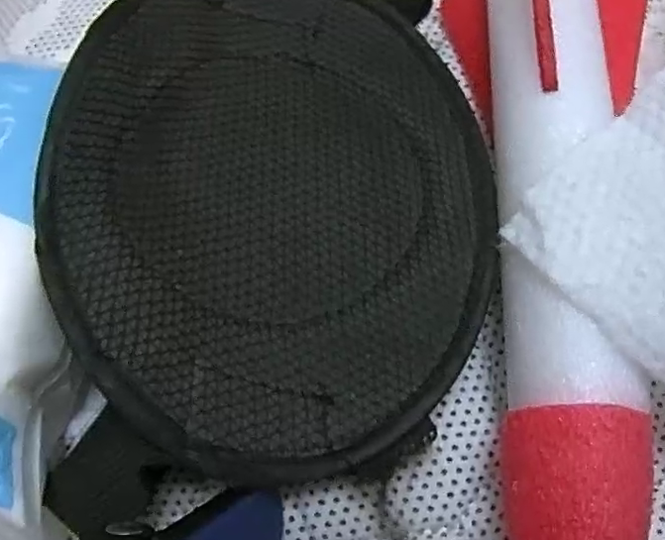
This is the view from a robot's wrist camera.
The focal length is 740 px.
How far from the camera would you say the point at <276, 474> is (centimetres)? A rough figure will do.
13 cm.

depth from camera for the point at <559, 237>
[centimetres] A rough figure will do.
15 cm.

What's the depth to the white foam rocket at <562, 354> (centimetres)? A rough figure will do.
14 cm.

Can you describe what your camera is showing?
A round black mesh-covered item with a strap lies on white fabric with dark dots, beside a red and white foam toy that looks like a rocket, a crumpled white tissue or cloth, and a blue and white package.

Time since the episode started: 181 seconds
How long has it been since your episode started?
It has been 181 seconds since the episode started.

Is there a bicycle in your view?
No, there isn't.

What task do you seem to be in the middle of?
Unclear; perhaps handling or sorting assorted items.

